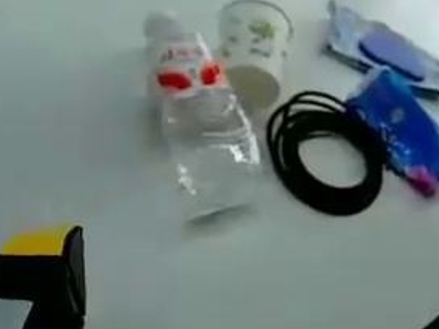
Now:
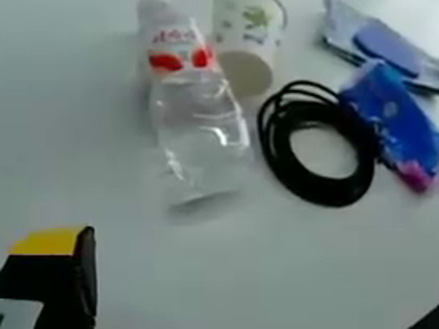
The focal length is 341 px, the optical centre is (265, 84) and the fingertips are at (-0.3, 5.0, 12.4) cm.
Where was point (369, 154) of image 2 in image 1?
[377, 161]
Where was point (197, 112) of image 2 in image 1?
[207, 130]
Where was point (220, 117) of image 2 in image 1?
[230, 135]
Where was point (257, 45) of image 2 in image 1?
[263, 59]
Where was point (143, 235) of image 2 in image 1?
[156, 249]
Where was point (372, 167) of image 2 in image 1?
[380, 174]
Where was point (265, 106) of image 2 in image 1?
[273, 118]
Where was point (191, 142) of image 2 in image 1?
[202, 157]
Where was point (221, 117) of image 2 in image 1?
[231, 135]
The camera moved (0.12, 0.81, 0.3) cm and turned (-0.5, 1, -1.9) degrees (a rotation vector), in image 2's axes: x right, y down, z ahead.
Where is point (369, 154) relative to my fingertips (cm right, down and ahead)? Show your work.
Same point in image 1: (377, 161)
Lens distortion: small
With the camera's turn undone = (377, 161) rotated by (0.5, -1, 1.9) degrees = (368, 161)
Parallax in y = 161 - 154 = 7 px, too small to triangulate
Depth ≈ 28.5 cm
Right of the camera ≈ 9.2 cm
Down from the camera ≈ 6.2 cm
Offset = (right, down, depth) - fingertips = (9.2, 6.2, 28.5) - (-0.3, 5.0, 12.4) = (9.5, 1.2, 16.1) cm
Between the fingers? no
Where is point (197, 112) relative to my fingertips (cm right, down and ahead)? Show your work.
Same point in image 1: (207, 130)
Lens distortion: too large to triangulate
Depth ≈ 21.4 cm
Right of the camera = (x - centre x) × depth / focal length = (197 - 265) × 21.4 / 341 = -4.3 cm
Down from the camera = (y - centre y) × depth / focal length = (112 - 84) × 21.4 / 341 = 1.8 cm
Offset = (right, down, depth) - fingertips = (-4.3, 1.8, 21.4) - (-0.3, 5.0, 12.4) = (-4.0, -3.2, 9.0) cm
Between the fingers? no
